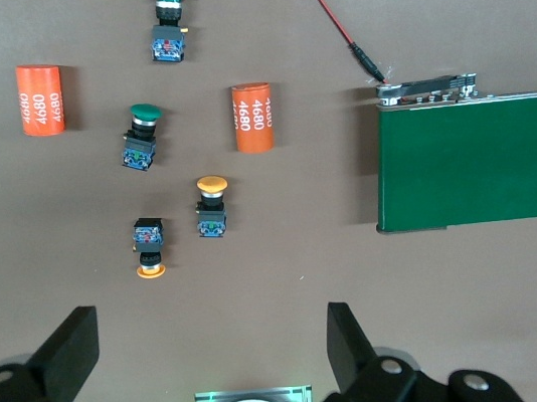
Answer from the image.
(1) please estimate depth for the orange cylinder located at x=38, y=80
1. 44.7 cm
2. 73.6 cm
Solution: 1
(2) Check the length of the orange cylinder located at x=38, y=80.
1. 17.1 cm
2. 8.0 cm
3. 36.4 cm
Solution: 2
